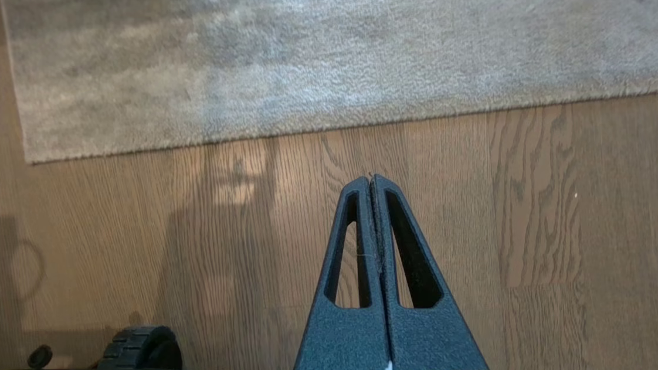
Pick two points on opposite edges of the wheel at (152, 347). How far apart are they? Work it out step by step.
True span ≈ 10.5 cm
Opposite edges: (107, 346), (179, 348)
Span in the image = √((179 − 107)² + (348 − 346)²) = 72 px
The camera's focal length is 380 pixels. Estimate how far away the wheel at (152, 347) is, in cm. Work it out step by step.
Distance from the camera = focal length × true span ÷ span in the image = 380 × 10.5 ÷ 72 = 55.4 cm
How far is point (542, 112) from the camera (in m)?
0.558
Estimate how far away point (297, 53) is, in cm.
56.7
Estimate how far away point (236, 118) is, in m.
0.578
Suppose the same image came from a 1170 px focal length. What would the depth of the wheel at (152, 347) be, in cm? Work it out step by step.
Distance from the camera = focal length × true span ÷ span in the image = 1170 × 10.5 ÷ 72 = 170.6 cm
